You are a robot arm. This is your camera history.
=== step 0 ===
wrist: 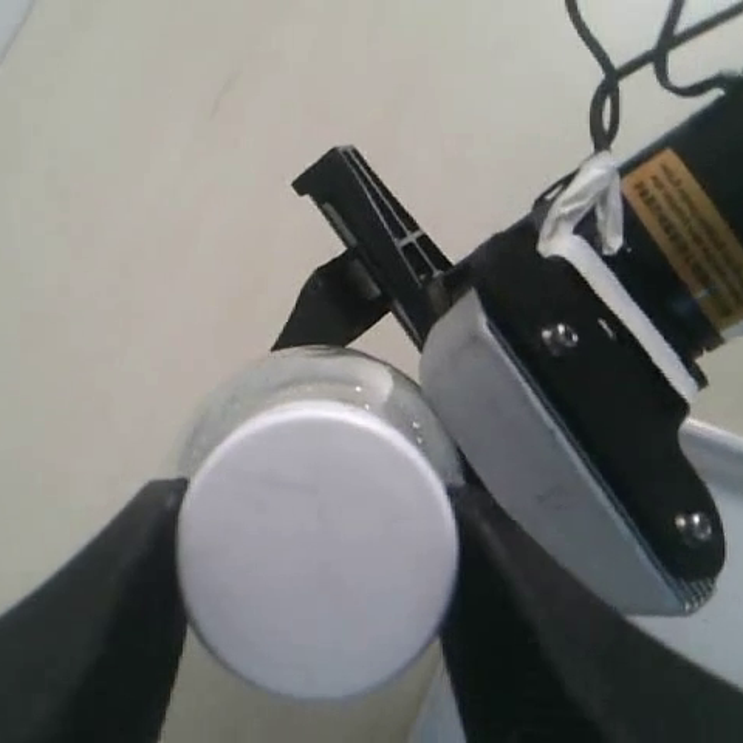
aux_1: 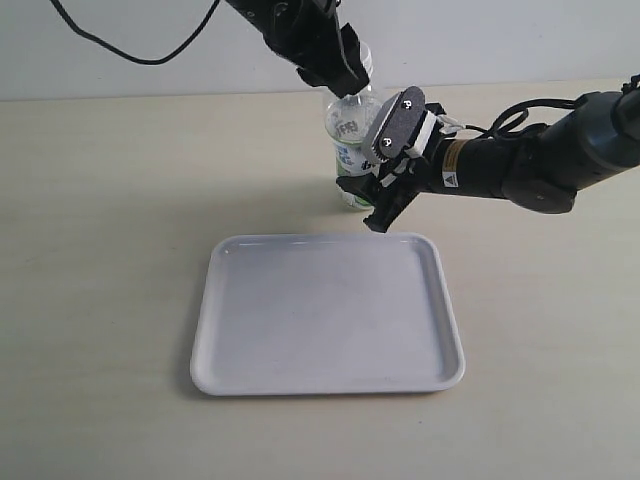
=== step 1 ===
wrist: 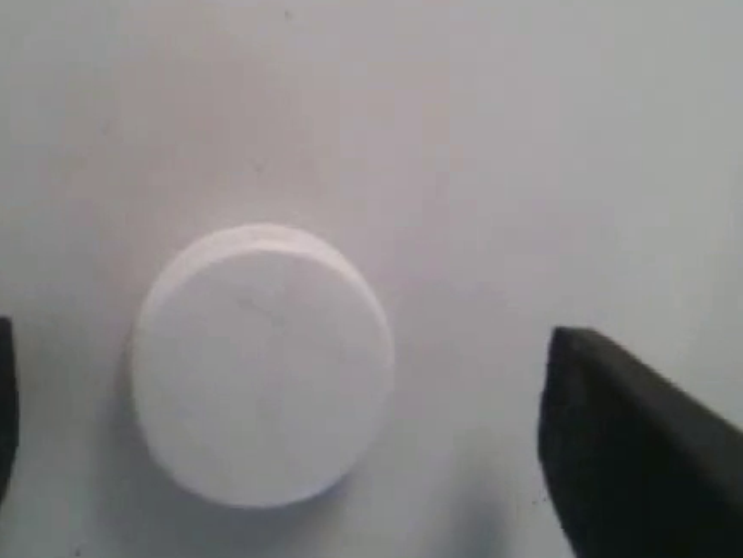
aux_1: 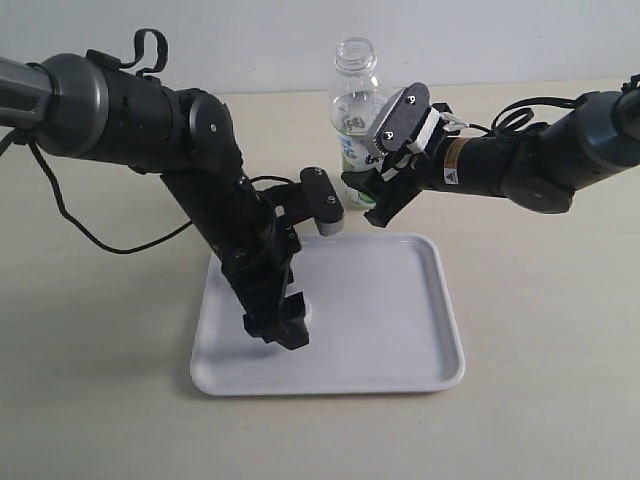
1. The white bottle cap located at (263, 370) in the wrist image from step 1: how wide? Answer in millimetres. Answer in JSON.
{"value_mm": 39}
